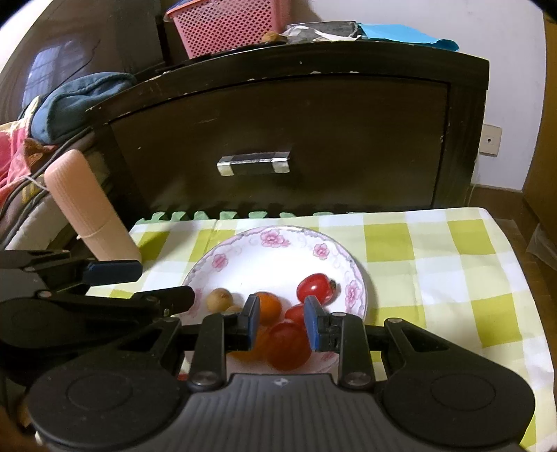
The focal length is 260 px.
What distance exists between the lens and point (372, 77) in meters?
0.208

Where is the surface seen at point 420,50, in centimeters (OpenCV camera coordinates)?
(13.4, -18.4, 17.0)

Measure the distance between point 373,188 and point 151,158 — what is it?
312 mm

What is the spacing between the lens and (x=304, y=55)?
206 millimetres

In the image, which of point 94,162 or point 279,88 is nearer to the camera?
point 279,88

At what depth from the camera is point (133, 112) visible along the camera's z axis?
28.4 centimetres

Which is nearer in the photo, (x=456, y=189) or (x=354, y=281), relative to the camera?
(x=354, y=281)

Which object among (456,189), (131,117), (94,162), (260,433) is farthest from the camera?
(94,162)

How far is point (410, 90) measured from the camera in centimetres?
20.5

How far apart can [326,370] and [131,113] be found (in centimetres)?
38.0

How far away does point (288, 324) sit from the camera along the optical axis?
19.5 cm

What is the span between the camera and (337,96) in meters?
0.233

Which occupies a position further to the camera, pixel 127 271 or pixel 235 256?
pixel 235 256

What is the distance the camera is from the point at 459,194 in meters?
0.269

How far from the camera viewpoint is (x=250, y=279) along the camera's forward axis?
28.1cm

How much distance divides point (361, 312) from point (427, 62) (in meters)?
0.247

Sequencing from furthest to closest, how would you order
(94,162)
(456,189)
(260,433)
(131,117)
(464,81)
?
(94,162), (131,117), (456,189), (464,81), (260,433)

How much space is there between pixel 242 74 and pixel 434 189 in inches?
10.25

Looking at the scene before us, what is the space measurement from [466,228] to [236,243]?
0.930 ft

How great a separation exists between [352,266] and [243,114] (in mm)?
203

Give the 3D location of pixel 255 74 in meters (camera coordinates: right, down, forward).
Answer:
(-0.026, -0.175, 0.231)

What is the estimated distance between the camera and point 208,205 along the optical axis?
0.381 metres

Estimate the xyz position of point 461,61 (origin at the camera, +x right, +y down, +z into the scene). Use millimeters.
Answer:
(179, -179, 161)
